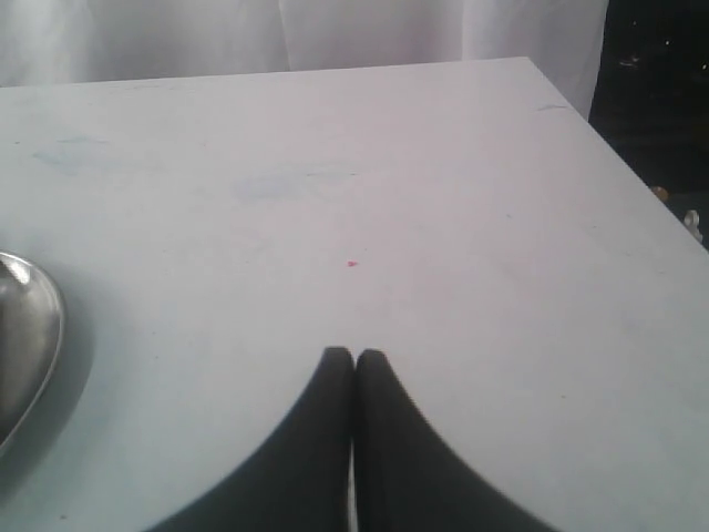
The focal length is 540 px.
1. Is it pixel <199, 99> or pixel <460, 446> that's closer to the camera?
pixel <460, 446>
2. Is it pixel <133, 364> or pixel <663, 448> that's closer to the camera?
pixel <663, 448>
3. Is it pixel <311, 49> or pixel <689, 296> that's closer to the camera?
pixel <689, 296>
